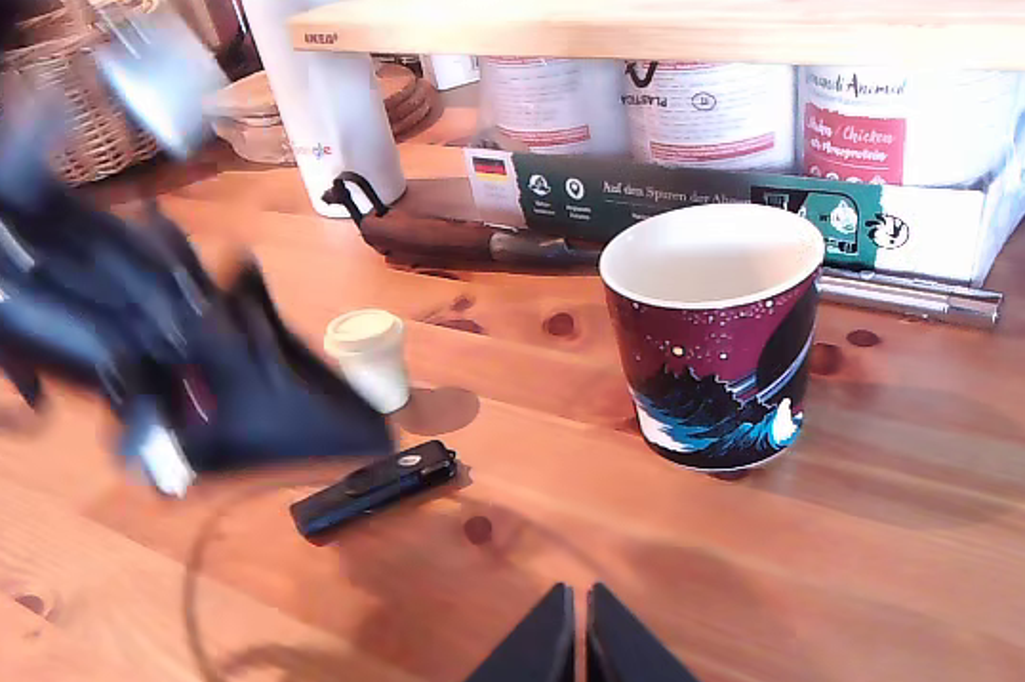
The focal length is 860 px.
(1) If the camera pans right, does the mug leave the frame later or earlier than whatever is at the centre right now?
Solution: later
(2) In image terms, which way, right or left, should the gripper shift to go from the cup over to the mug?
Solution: right
